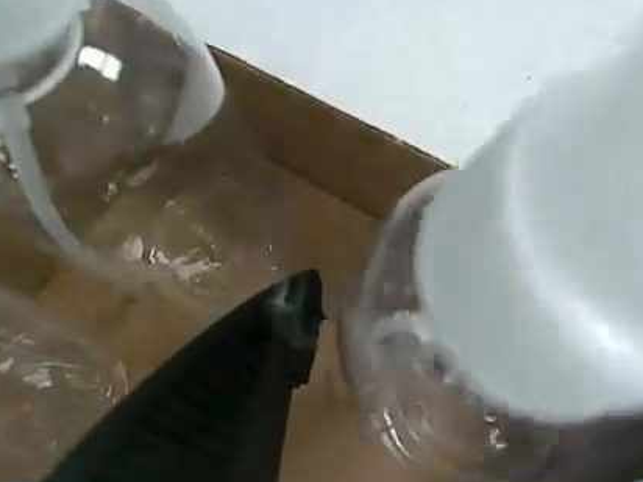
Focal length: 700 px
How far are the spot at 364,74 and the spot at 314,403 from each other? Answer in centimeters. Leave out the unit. 8.7
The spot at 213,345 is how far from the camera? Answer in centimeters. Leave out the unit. 10.9
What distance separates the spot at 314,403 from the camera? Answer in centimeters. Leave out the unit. 17.4
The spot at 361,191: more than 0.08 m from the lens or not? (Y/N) Y.
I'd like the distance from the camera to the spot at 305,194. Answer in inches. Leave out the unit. 7.3
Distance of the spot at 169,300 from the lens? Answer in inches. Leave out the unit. 7.2
